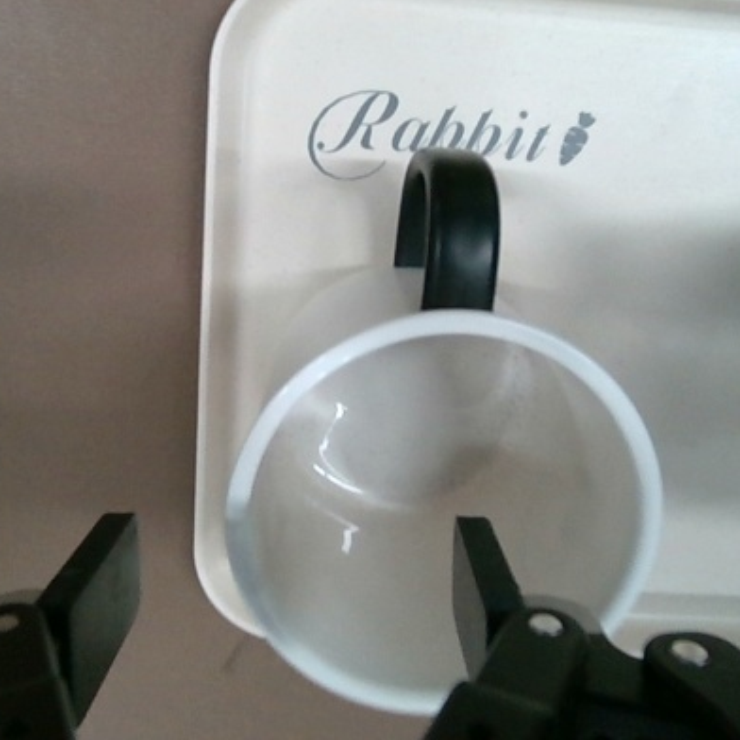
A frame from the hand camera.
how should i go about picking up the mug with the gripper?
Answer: line the jaws up with the handle or rim, then close them gently and keep the mug upright as you lift.
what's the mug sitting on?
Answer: a tray with writing on it
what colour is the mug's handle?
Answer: the handle is black.
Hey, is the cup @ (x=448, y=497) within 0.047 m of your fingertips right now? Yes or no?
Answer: no
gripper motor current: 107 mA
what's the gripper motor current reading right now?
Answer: 107 mA
